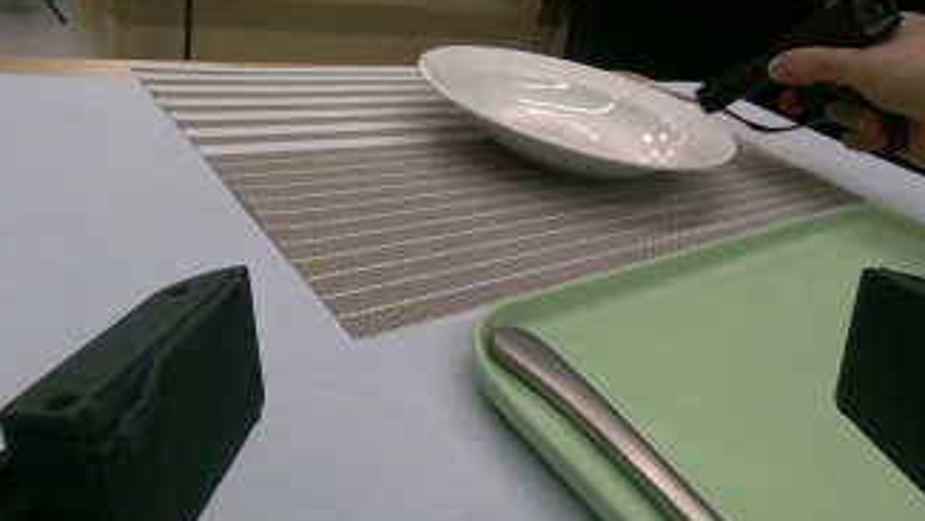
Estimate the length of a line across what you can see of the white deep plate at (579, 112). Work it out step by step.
True size ~ 19.1 cm
Edges: (425, 78), (731, 159)
Size in the image = sqrt((731 - 425)**2 + (159 - 78)**2) = 317 px
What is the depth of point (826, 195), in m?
0.474
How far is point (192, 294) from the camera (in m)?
0.081
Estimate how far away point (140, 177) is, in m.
0.272
